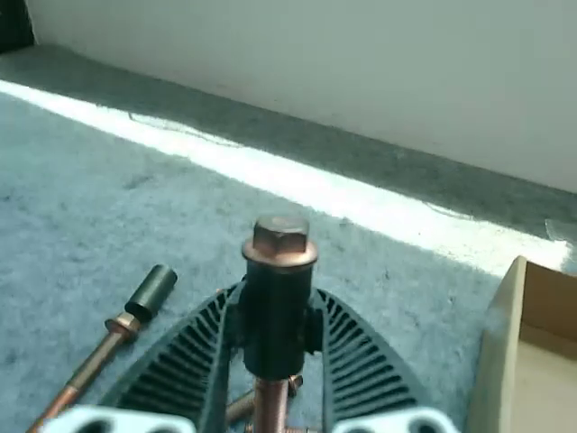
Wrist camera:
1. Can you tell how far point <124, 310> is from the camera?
It's about 245 mm away.
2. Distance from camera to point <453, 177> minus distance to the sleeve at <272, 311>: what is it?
309 mm.
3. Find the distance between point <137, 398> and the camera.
It's about 79 mm away.
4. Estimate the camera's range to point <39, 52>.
619 mm or so.
